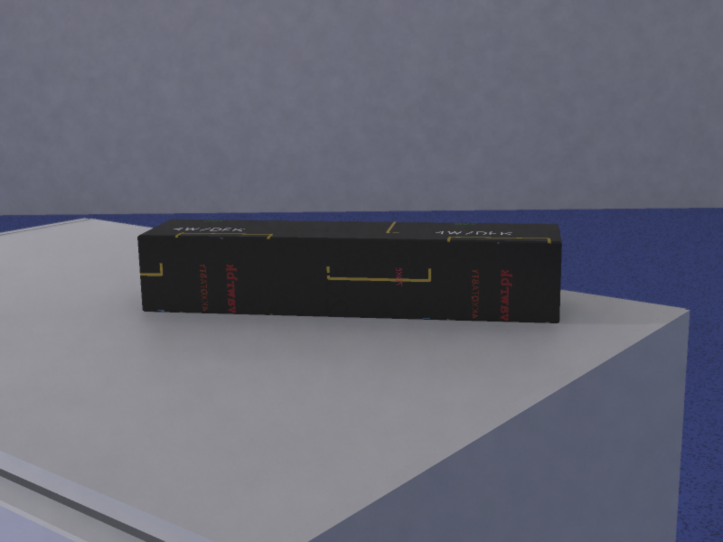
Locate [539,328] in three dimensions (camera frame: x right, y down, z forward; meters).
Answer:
(0.082, 0.026, 0.448)

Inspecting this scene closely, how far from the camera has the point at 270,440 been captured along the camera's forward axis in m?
0.326

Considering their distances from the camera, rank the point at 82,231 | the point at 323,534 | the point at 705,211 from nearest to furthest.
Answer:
the point at 323,534
the point at 82,231
the point at 705,211

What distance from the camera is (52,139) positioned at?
4.192 metres

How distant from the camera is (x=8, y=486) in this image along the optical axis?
1.031 feet

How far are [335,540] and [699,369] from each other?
2.001 metres

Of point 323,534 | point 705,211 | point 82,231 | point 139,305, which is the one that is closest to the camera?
point 323,534

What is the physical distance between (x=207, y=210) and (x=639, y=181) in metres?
1.861

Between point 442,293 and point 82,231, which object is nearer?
point 442,293

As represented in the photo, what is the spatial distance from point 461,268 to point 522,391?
0.102m

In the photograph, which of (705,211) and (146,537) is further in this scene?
(705,211)

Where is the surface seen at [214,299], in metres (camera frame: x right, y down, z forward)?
(-0.072, 0.014, 0.480)

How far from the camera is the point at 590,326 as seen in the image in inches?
17.72

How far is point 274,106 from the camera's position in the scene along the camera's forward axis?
162.50 inches

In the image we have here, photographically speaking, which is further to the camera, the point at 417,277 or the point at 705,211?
the point at 705,211

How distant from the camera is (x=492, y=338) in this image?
435 mm

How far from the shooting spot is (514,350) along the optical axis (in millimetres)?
416

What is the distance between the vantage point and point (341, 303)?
47.0cm

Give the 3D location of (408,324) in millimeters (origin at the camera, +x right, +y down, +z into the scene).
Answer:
(22, 25, 458)

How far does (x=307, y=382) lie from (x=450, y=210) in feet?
12.646

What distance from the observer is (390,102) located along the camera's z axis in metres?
4.107

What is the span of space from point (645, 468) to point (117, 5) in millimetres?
3968

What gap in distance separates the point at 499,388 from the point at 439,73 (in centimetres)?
381.4
